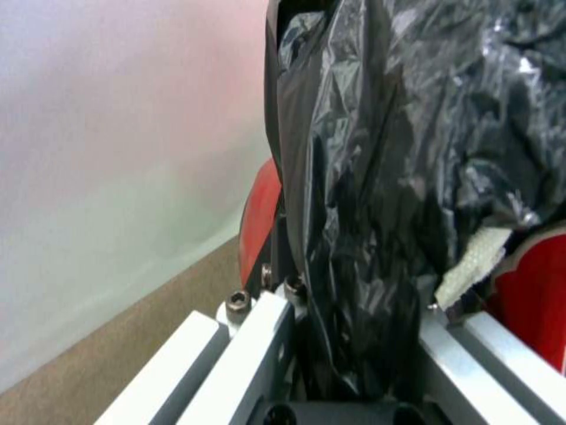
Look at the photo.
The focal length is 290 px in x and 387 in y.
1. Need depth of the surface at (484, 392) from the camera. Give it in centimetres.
6.3 centimetres
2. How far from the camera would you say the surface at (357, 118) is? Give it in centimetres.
7.4 centimetres
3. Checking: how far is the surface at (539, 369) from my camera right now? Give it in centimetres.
6.7 centimetres
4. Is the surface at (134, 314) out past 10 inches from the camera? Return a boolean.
True
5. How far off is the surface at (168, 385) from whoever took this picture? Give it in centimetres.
6.5 centimetres
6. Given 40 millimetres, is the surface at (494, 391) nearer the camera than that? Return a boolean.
False
